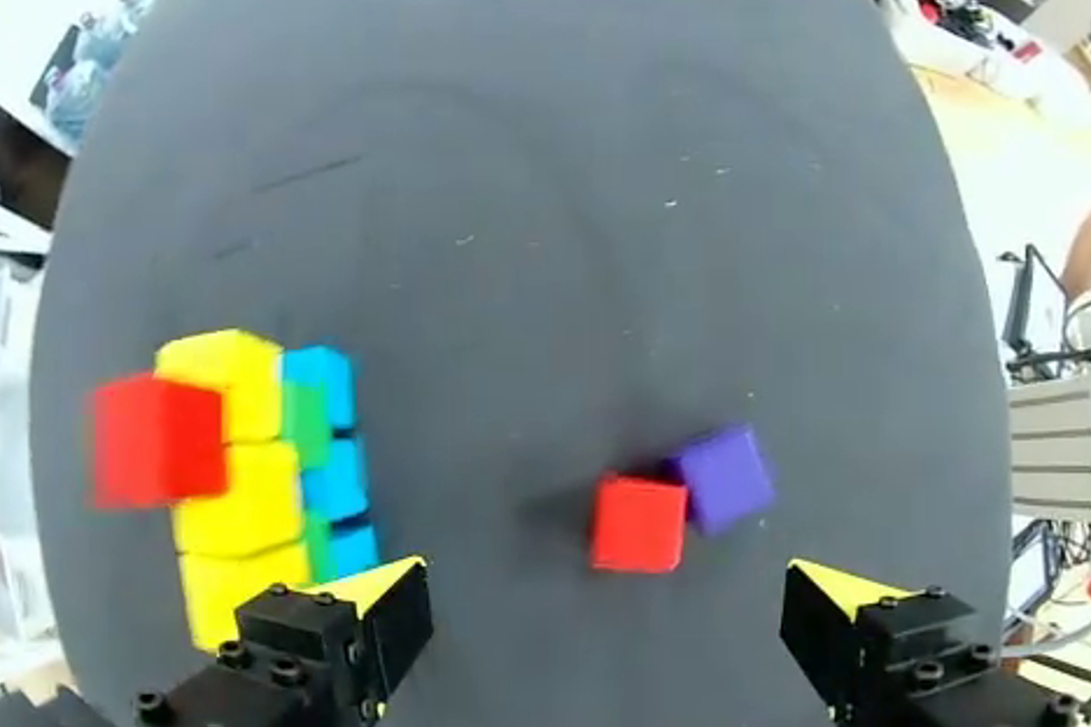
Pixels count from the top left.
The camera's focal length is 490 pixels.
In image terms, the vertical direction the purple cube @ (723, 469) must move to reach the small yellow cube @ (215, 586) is down.
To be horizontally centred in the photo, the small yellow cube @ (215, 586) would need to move right.
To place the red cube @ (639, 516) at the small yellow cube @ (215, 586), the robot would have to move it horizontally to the left in the image.
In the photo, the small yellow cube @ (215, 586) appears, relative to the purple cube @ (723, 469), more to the left.
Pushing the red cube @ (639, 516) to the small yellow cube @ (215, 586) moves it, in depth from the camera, closer
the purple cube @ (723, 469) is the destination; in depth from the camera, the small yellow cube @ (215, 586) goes farther
